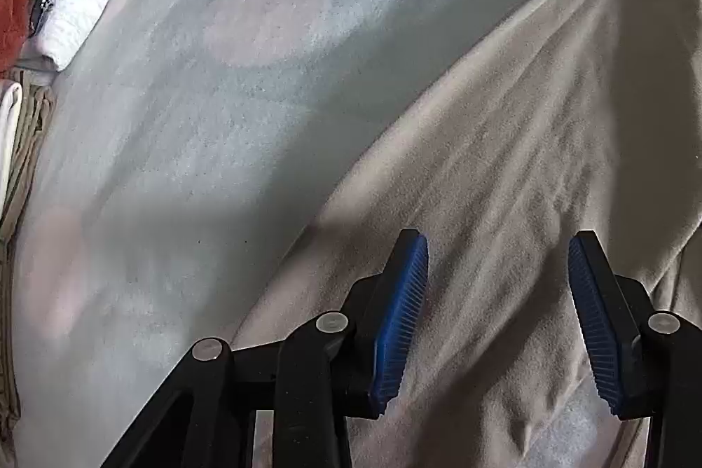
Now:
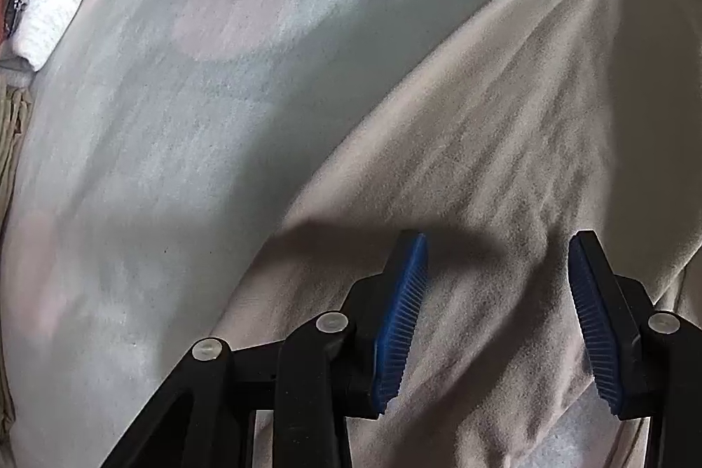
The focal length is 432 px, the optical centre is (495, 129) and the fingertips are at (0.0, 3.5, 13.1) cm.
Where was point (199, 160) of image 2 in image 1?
[235, 156]
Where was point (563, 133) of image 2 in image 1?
[572, 134]
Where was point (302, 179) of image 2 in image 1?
[340, 172]
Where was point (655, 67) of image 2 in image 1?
[651, 77]
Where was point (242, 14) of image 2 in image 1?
[274, 25]
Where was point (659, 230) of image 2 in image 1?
[658, 217]
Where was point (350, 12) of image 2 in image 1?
[378, 27]
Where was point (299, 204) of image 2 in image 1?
[337, 194]
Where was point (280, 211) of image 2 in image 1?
[319, 201]
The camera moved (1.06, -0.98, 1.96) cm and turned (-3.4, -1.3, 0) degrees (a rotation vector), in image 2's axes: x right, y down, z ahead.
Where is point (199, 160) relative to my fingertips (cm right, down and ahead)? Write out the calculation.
Same point in image 1: (235, 156)
Lens distortion: too large to triangulate
Depth ≈ 14.0 cm
Right of the camera ≈ -11.6 cm
Down from the camera ≈ 1.2 cm
From the fingertips = (right, down, depth) − fingertips = (-11.6, 1.2, 14.0) − (0.0, 3.5, 13.1) = (-11.6, -2.3, 0.9) cm
If I closed now, would that point be between the fingertips? no
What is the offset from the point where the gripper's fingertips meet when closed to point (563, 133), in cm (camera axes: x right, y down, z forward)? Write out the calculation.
Same point in image 1: (572, 134)
Lens distortion: small
Without the rotation = (572, 134) rotated by (3.4, 1.3, 0) degrees = (582, 108)
Parallax in y = 108 − 133 = -25 px
Pixels from centre = 108 − 129 = -21 px
Depth = (focal length × move down − pixels from centre × move ahead) / parallax = (432 × (-0.98) − (-21) × 1.96) / (-25) = (-423.36 − (-41.16)) / (-25) = -382.2 / (-25) = 15.3 cm
Right of the camera = (x − centre x) × depth / focal length = (563 − 495) × 15.3 / 432 = 2.4 cm
Down from the camera = (y − centre y) × depth / focal length = (133 − 129) × 15.3 / 432 = 0.1 cm
From the fingertips = (right, down, depth) − fingertips = (2.4, 0.1, 15.3) − (0.0, 3.5, 13.1) = (2.4, -3.4, 2.2) cm
If I closed now, would that point be between the fingertips? no
